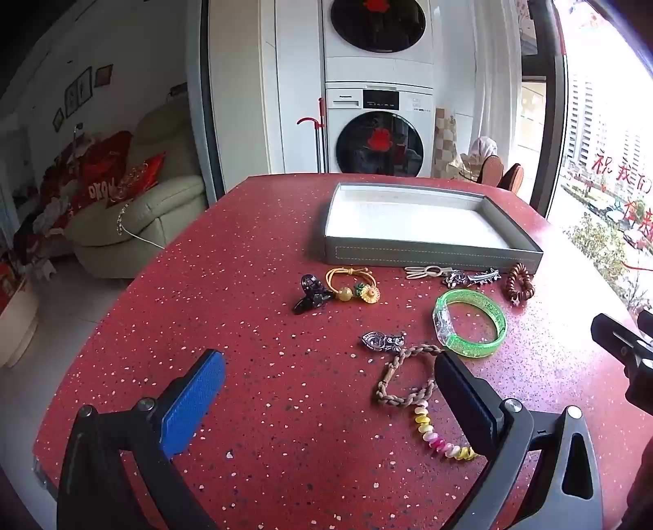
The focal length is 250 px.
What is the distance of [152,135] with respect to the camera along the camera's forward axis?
1197 mm

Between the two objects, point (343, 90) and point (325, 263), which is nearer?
point (325, 263)

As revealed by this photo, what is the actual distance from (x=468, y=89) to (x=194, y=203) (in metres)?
1.69

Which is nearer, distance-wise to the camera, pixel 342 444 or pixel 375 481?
pixel 375 481

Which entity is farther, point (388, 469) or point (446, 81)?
point (446, 81)

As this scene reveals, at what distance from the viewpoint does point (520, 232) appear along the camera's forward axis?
0.30 m

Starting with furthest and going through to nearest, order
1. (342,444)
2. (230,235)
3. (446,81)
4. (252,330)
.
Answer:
(446,81)
(230,235)
(252,330)
(342,444)

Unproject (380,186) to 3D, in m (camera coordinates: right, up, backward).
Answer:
(0.093, 0.169, -0.430)

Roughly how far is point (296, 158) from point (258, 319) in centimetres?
135.3

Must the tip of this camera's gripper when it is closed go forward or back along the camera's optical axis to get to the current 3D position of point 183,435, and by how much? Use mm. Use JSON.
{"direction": "back", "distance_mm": 68}

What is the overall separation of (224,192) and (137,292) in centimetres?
107.6

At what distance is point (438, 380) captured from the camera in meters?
0.10

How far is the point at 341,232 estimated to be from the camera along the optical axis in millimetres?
348

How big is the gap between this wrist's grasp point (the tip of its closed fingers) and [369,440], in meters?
0.07

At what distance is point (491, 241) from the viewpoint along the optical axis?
1.066 feet

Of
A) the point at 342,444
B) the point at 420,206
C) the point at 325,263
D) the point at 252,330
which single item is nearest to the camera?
the point at 342,444

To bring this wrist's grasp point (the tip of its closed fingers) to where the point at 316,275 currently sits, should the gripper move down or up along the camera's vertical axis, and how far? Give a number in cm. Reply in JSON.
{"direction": "up", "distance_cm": 3.9}

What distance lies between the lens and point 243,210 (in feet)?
1.46

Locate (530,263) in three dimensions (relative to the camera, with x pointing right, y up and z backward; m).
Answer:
(0.265, 0.021, -0.253)

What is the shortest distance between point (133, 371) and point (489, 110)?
5.297 feet

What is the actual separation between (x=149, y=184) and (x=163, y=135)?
1.385 feet

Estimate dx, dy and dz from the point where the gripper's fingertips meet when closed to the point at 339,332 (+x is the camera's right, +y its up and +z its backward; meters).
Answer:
(0.009, -0.011, -0.082)

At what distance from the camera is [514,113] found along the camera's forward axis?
0.79m

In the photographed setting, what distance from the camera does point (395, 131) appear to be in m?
1.18

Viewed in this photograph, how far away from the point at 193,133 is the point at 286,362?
1.31 m

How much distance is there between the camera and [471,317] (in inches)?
8.52

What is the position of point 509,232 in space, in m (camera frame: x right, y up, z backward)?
(0.291, 0.075, -0.326)
